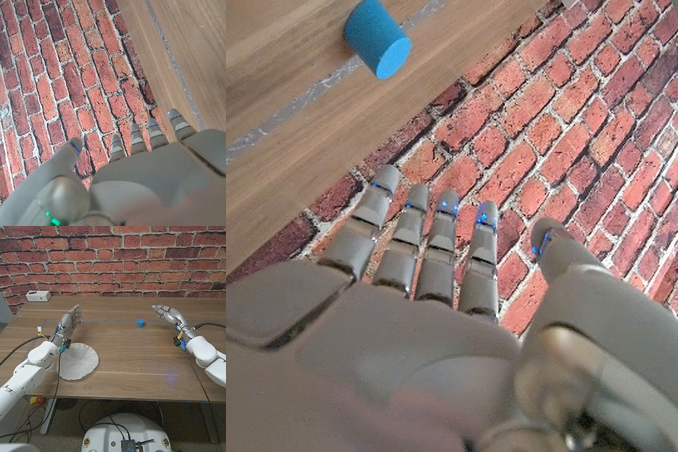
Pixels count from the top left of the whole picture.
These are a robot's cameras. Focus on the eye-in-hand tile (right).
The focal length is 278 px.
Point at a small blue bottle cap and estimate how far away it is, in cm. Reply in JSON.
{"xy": [376, 36], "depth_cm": 20.8}
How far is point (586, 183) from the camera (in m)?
0.65
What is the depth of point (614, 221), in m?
0.67
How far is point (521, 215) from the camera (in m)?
0.59
